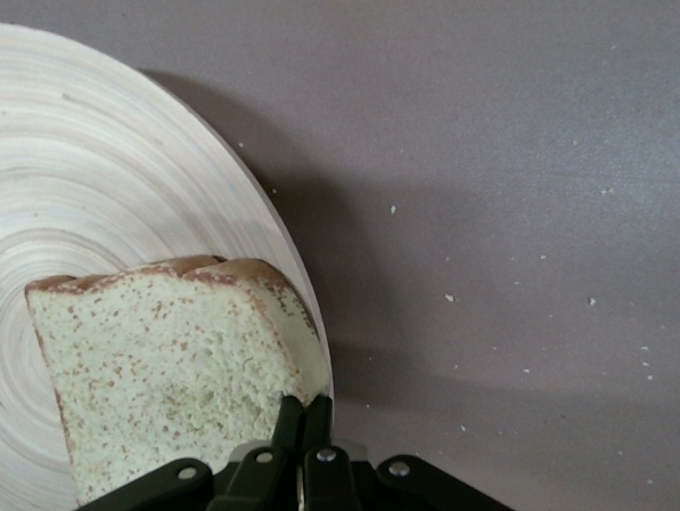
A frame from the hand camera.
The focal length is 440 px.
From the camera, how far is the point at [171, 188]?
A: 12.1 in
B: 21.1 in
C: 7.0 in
C
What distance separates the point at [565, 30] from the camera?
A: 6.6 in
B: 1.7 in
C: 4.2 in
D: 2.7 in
A
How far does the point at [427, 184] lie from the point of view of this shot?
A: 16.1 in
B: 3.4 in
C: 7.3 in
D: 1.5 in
C
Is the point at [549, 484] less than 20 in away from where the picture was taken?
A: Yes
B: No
A
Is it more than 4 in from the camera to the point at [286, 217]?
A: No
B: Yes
B
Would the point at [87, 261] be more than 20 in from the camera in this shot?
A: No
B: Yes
A
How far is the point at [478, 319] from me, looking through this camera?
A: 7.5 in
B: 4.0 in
A
